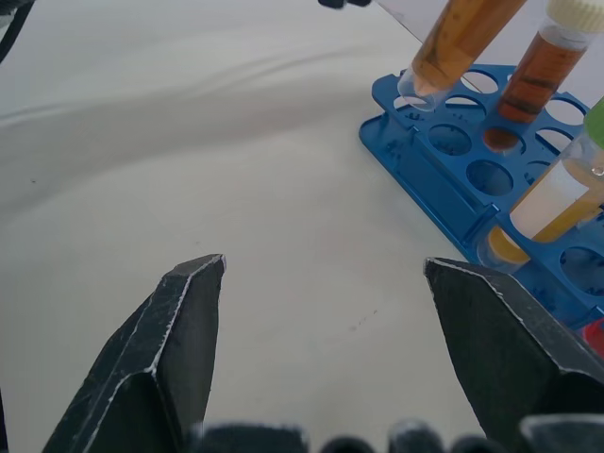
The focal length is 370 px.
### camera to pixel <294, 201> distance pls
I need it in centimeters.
Pixel <294, 201> sits about 26.4 cm away.

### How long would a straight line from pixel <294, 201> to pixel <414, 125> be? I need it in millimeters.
Around 96 mm, point to point.

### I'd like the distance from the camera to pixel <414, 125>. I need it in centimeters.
Maybe 24.7 cm.

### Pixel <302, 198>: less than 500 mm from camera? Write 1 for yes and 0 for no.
1

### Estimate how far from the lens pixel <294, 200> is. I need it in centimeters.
Pixel <294, 200> sits about 26.5 cm away.

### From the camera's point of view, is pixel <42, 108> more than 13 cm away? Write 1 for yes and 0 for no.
1

